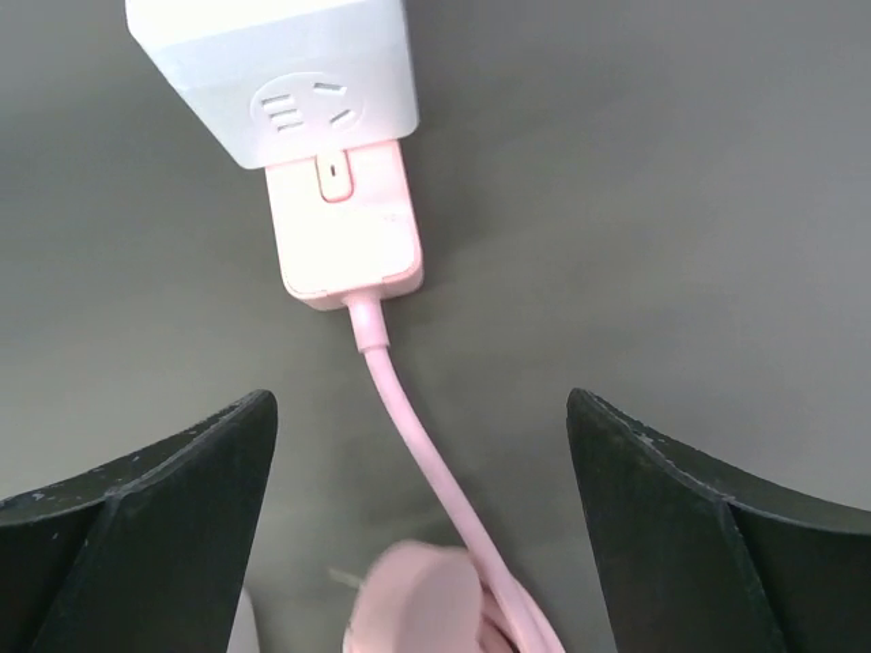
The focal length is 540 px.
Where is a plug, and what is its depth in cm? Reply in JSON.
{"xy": [291, 80], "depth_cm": 13.1}
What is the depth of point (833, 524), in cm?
6.4
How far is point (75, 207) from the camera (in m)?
0.198
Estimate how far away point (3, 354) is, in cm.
19.0
